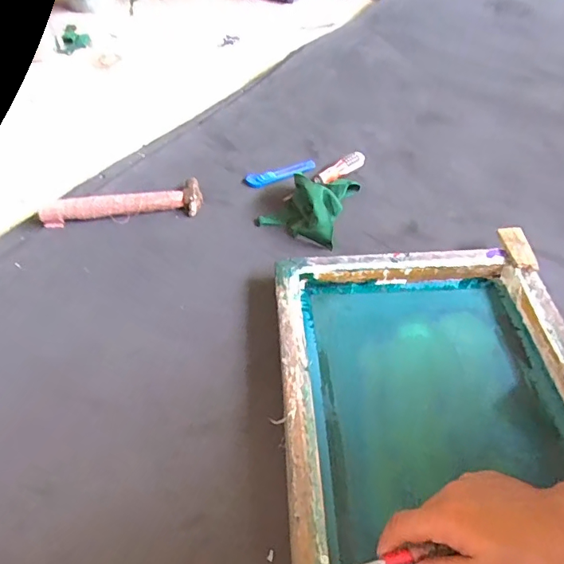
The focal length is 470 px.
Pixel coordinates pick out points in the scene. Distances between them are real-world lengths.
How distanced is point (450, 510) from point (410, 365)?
237 millimetres

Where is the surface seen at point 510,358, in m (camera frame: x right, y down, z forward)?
(0.285, 0.096, 0.593)

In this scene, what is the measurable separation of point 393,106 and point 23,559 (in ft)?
3.13

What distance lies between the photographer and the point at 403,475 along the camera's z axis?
0.52m

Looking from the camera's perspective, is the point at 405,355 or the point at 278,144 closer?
the point at 405,355

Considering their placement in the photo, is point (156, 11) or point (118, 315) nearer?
point (118, 315)

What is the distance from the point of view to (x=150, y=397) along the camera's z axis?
59.2 cm

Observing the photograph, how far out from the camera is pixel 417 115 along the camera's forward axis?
950 mm

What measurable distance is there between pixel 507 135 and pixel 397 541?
2.279ft

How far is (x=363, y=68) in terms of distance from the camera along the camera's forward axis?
1075 millimetres

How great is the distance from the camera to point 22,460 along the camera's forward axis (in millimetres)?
543

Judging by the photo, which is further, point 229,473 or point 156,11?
point 156,11

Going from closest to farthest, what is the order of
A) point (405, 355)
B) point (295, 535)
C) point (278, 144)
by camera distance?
point (295, 535), point (405, 355), point (278, 144)

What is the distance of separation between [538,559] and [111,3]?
1.63 metres

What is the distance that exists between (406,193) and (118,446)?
579mm

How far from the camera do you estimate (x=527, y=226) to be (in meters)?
0.74

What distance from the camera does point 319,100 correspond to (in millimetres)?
993

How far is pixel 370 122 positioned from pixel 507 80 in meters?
0.29

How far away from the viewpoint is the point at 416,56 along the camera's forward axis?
1.09 meters

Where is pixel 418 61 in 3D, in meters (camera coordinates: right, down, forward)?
(0.310, -0.501, 1.079)

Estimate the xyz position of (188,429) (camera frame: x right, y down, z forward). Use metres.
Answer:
(-0.112, 0.176, 0.567)

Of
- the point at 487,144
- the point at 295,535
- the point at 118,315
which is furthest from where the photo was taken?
the point at 487,144

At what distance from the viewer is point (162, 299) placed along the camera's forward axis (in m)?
0.71
